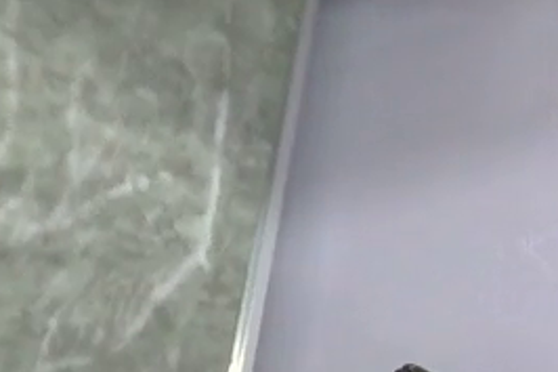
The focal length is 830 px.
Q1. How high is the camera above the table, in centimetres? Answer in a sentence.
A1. The camera is at 35 cm.

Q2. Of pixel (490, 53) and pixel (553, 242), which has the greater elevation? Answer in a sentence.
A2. Pixel (553, 242) is higher.

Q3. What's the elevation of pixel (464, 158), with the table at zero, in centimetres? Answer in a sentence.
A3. Its height is 10 cm.

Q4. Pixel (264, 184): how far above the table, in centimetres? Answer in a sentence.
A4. Its height is 0 cm.

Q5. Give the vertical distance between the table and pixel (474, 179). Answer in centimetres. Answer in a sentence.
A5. Its height is 11 cm.

